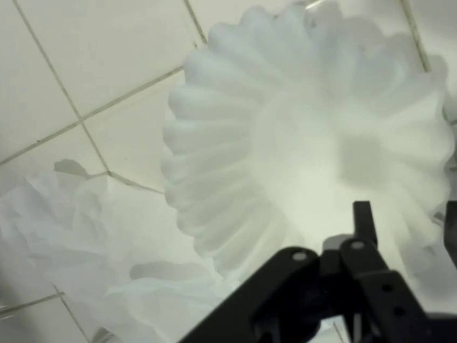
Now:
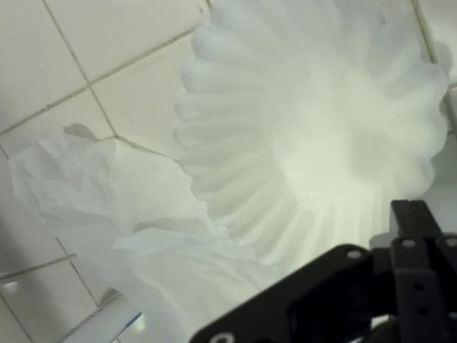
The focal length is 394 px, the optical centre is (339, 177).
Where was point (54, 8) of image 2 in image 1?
[44, 44]
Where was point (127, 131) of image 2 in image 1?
[120, 167]
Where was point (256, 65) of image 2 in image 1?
[252, 107]
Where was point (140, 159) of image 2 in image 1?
[133, 196]
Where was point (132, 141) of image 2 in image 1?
[125, 177]
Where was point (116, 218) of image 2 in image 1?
[109, 257]
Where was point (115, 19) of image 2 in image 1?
[106, 54]
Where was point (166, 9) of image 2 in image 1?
[159, 44]
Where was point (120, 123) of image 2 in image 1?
[113, 159]
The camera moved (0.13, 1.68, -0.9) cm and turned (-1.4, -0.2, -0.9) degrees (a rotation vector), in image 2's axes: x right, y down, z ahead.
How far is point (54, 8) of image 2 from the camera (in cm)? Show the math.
In image 1: (44, 44)
Lens distortion: small
Corrected for the turn = (44, 44) rotated by (1.4, 0.2, 0.9) degrees = (46, 29)
Parallax in y = 29 - 8 = 21 px
Pixels from centre = 29 - 177 = -148 px
Depth = (focal length * move down - pixels from centre * move ahead) / parallax = (394 * 1.68 - (-148) * (-0.9)) / 21 = (661.92 - 133.2) / 21 = 528.72 / 21 = 25.2 cm
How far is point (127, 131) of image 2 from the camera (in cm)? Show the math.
In image 1: (120, 167)
Lens distortion: small
Corrected for the turn = (120, 167) rotated by (1.4, 0.2, 0.9) degrees = (122, 154)
Parallax in y = 154 - 131 = 23 px
Pixels from centre = 154 - 177 = -23 px
Depth = (focal length * move down - pixels from centre * move ahead) / parallax = (394 * 1.68 - (-23) * (-0.9)) / 23 = (661.92 - 20.7) / 23 = 641.22 / 23 = 27.9 cm
